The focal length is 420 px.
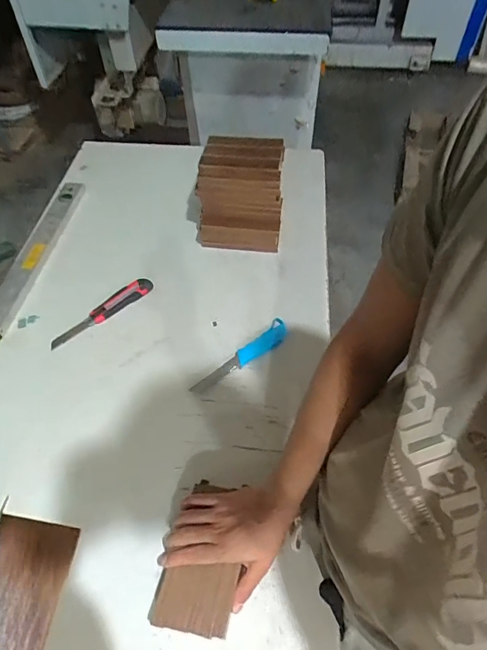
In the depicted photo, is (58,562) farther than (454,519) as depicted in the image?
No

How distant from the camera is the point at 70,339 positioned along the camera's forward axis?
0.800m

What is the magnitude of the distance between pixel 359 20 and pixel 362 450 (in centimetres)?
228.0

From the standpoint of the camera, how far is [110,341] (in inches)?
31.11

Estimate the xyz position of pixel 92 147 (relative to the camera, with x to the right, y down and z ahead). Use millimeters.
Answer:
(-382, -450, 1062)

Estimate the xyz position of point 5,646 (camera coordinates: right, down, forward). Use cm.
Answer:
(-10.1, 13.6, 17.8)

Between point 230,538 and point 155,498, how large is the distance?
0.165 metres

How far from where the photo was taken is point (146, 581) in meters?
0.569

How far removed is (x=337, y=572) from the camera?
17.77 inches

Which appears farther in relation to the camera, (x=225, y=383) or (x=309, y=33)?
(x=309, y=33)

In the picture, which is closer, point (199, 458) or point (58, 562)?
point (58, 562)

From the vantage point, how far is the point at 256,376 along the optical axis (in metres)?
0.754

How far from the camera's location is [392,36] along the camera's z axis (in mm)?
2138

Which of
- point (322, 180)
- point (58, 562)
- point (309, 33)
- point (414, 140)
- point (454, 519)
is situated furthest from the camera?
point (414, 140)

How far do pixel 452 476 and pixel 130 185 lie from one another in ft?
3.429

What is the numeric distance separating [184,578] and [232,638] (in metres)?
0.096

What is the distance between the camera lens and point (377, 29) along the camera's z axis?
2.082 m

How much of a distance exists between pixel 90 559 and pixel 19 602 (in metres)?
0.444

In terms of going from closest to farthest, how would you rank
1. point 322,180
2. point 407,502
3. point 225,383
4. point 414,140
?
point 407,502
point 225,383
point 322,180
point 414,140

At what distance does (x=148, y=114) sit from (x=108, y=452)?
1707 millimetres

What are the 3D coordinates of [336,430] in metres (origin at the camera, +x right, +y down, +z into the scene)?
(0.107, 0.122, 0.485)

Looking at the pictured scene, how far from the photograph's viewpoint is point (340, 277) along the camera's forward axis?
191.3 centimetres

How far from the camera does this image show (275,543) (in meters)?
0.535
